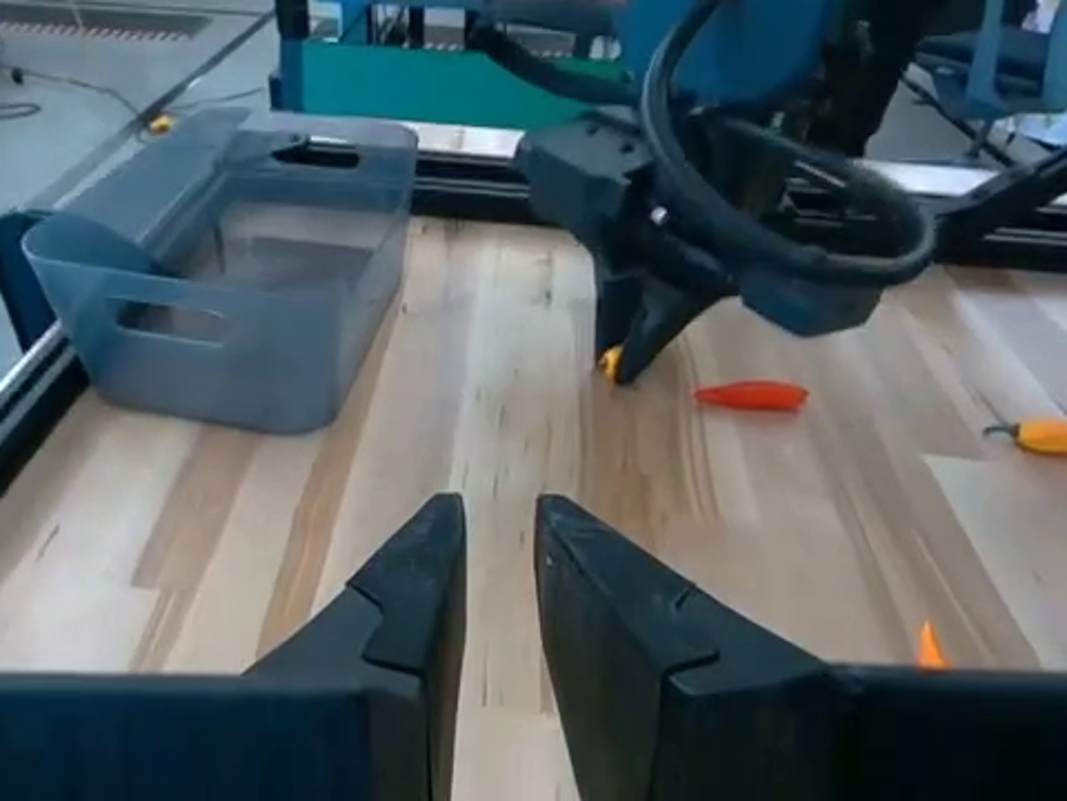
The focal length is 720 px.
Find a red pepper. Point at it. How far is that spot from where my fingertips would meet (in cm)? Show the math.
Where the fingertips would meet: pixel (507, 532), depth ≈ 11.0 cm
Red pepper: pixel (759, 397), depth ≈ 35.8 cm
Ahead = object depth - fingertip depth = 35.8 - 11.0 = 24.8 cm
Right of the fingertips ≈ 14.9 cm
Down from the fingertips ≈ -2.4 cm
Distance = √(ahead² + right² + down²) = √(24.8² + 14.9² + (-2.4)²) = 29.0 cm
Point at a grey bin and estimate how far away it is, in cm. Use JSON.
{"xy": [221, 259], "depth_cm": 45.1}
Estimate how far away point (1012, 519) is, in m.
0.311
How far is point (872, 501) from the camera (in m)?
0.316
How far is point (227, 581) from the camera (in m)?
0.273
